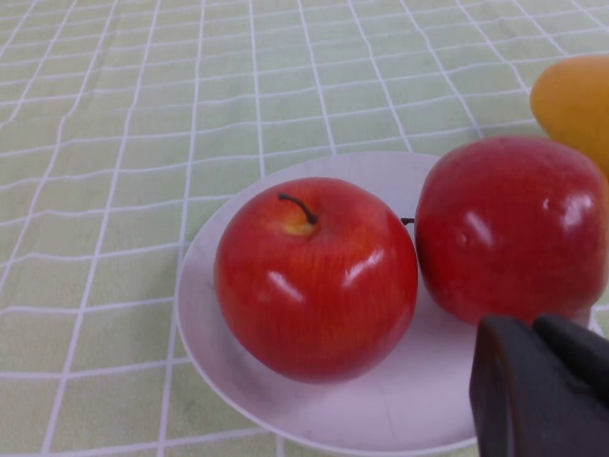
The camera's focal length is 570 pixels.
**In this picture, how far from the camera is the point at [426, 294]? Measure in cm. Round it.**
Looks like 28 centimetres.

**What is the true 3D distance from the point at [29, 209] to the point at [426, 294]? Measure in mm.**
About 248 millimetres, straight-line.

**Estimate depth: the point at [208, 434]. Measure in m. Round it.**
Estimated at 0.24 metres.

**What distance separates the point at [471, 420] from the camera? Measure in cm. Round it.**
Around 22 centimetres.

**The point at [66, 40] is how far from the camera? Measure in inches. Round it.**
Roughly 22 inches from the viewpoint.

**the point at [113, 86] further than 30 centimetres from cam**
Yes.

